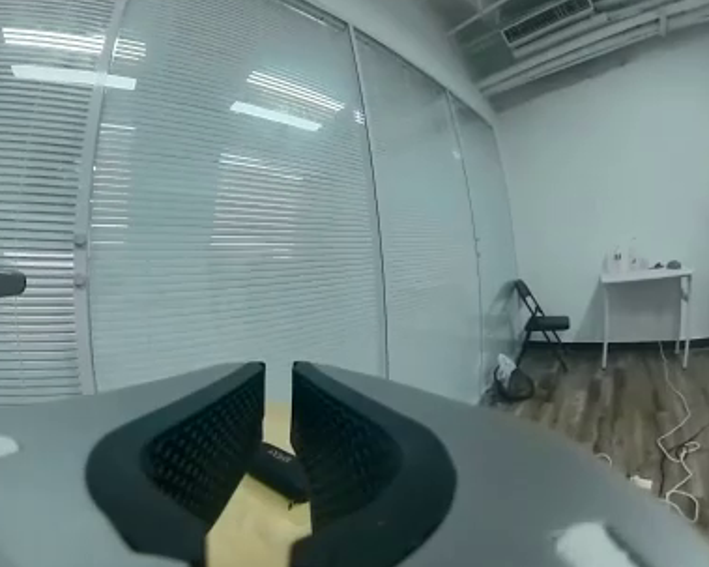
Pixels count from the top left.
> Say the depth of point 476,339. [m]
Approx. 1.897 m.
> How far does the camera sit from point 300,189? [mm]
Approx. 945 mm.
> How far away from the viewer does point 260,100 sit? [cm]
Approx. 82.9 cm.
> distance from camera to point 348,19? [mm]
Approx. 1161 mm.
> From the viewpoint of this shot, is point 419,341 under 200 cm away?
Yes.
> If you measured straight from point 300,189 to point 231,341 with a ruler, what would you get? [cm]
Approx. 56.1 cm.
